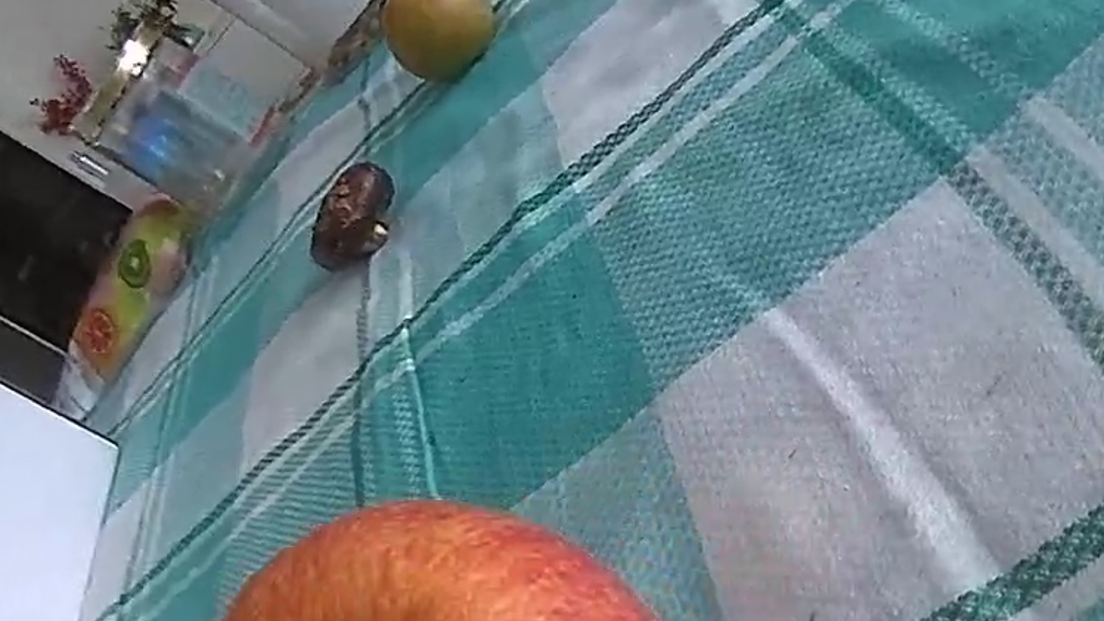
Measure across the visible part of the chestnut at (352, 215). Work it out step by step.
Real size ≈ 4.2 cm
Endpoints: (346, 268), (359, 161)
Apparent size = √((359 - 346)² + (268 - 161)²) = 108 px
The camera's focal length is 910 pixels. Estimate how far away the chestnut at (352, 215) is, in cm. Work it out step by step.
Distance = focal length · real size / apparent size = 910 · 4.2 / 108 = 35.4 cm
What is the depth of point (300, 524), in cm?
28.6
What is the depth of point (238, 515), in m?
0.33
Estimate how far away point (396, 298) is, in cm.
31.1
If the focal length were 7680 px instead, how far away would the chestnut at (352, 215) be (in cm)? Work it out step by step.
Distance = focal length · real size / apparent size = 7680 · 4.2 / 108 = 298.7 cm
